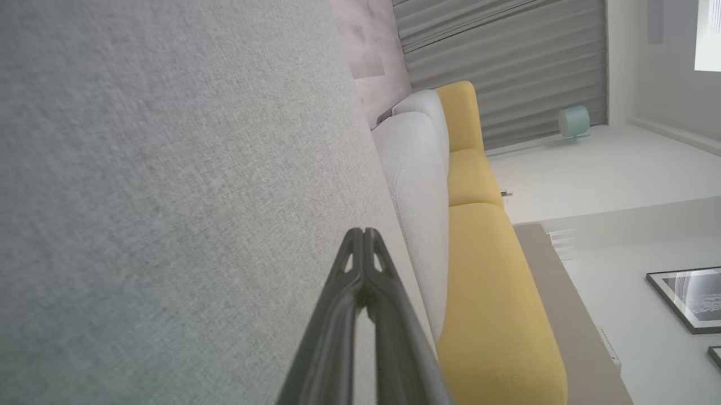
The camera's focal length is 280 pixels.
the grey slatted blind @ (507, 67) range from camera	3090 millimeters
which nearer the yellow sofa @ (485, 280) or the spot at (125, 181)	the spot at (125, 181)
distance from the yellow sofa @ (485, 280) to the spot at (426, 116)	897 millimeters
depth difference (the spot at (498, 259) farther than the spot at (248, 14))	976 millimeters
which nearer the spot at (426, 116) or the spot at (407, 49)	the spot at (426, 116)
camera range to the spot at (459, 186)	1936 millimeters
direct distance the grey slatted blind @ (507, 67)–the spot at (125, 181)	3859 millimeters
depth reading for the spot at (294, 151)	208 millimeters
